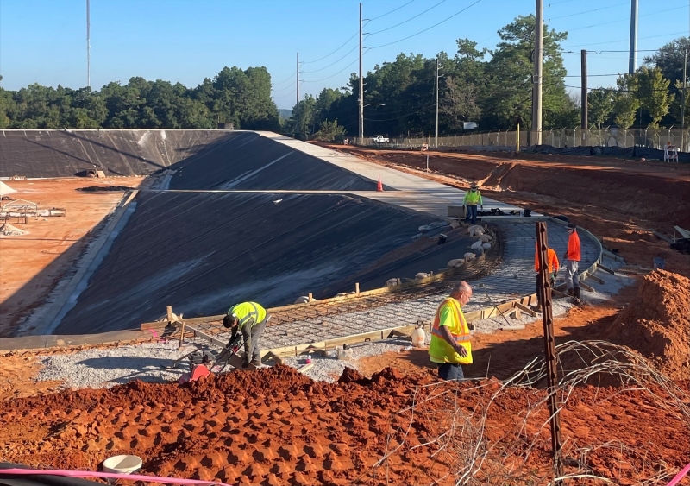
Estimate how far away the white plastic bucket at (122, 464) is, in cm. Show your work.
Endpoints: (102, 462), (142, 465)
Physical span ≈ 32.2 cm
Span in the image = √((142 - 102)² + (465 - 462)²) = 40 px
Focal length ≈ 690 px
Distance = focal length · physical span / span in the image = 690 · 32.2 / 40 = 555.5 cm
